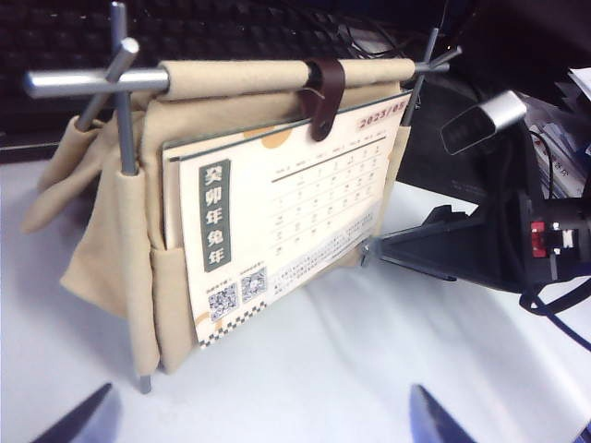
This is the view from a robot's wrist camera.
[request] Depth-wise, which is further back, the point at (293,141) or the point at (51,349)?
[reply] The point at (51,349)
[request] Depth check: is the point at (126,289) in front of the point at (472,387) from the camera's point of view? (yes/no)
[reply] Yes
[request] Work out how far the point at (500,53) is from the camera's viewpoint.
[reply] Approximately 0.602 metres
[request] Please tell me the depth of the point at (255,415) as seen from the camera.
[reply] Approximately 0.239 metres
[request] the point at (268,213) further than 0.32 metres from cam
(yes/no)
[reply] No
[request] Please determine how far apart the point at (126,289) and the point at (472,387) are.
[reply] Approximately 0.266 metres
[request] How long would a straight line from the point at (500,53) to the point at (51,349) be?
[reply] Approximately 0.642 metres
